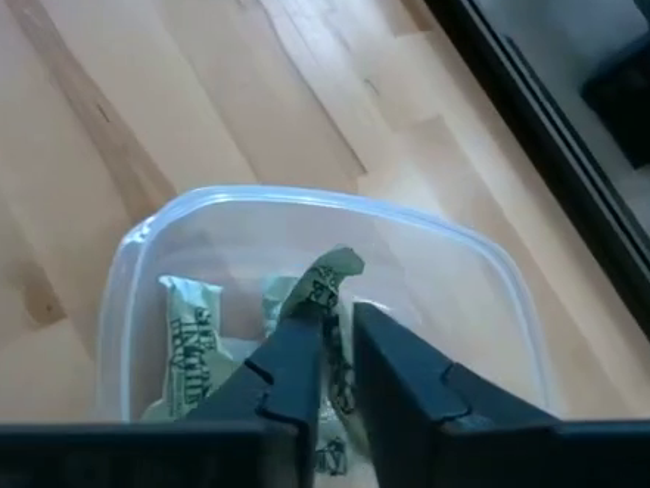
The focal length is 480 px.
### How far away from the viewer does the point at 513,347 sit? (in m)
0.234m.

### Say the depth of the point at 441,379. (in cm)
7.1cm.

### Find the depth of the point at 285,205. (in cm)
14.7cm.

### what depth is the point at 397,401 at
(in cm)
7.7cm.

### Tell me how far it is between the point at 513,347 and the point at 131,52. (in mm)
216mm.

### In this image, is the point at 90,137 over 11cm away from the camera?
Yes.

